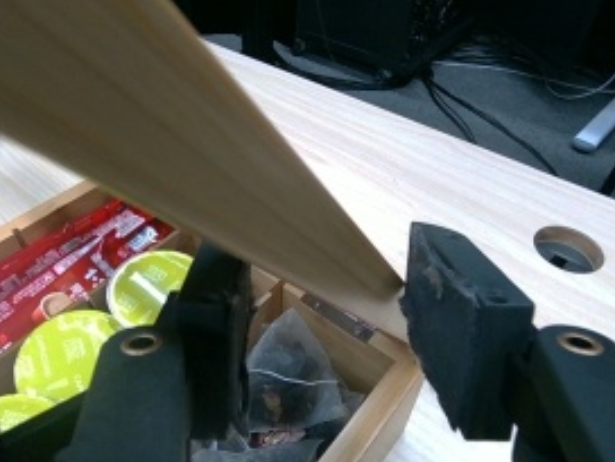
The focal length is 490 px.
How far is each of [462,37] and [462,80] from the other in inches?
9.63

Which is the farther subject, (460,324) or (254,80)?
(254,80)

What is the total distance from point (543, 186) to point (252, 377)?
0.33 m

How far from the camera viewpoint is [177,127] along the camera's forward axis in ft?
0.17

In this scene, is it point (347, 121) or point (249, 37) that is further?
point (249, 37)

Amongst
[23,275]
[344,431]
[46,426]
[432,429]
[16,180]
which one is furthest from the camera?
[16,180]

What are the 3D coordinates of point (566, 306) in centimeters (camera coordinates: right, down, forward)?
(17.6, 5.2, 34.1)

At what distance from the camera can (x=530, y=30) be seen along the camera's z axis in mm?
1755

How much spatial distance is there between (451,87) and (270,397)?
1.84 metres

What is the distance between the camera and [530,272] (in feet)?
1.19

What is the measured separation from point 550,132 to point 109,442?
1.83 m

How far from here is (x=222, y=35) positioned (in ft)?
5.97

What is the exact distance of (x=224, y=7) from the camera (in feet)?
5.79

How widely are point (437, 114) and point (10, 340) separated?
5.459 ft

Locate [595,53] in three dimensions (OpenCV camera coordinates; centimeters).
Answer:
(106.9, -66.0, 185.7)

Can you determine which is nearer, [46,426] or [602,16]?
[46,426]

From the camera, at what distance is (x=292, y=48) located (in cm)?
181.7

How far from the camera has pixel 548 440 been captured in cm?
6.6

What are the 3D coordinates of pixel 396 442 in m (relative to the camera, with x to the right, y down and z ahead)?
(0.048, 0.115, 0.269)

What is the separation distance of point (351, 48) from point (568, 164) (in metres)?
0.81

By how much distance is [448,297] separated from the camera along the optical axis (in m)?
0.08

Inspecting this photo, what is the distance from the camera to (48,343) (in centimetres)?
21.8

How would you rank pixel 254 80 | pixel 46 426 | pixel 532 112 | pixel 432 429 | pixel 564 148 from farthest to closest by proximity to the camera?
1. pixel 532 112
2. pixel 564 148
3. pixel 254 80
4. pixel 432 429
5. pixel 46 426
